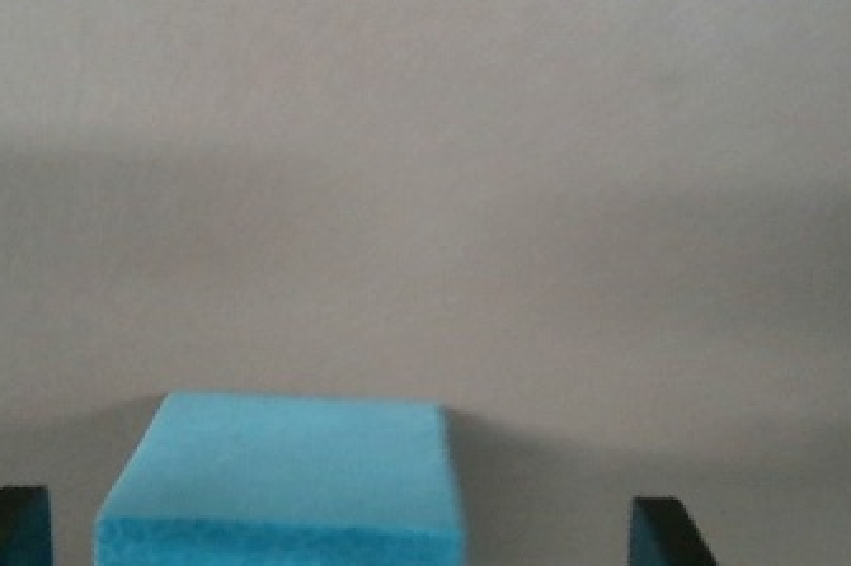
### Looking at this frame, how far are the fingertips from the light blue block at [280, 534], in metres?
0.026

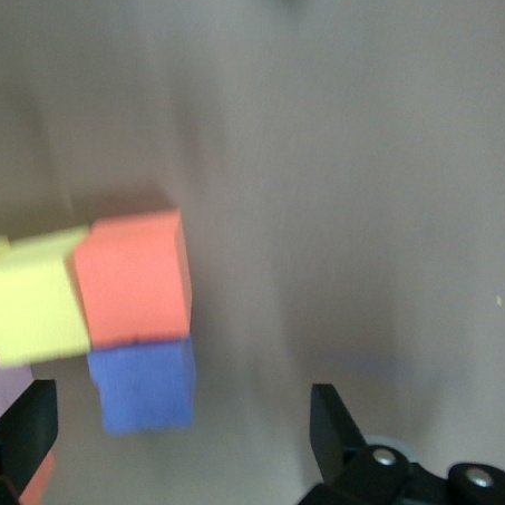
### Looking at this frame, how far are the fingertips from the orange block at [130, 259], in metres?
0.103

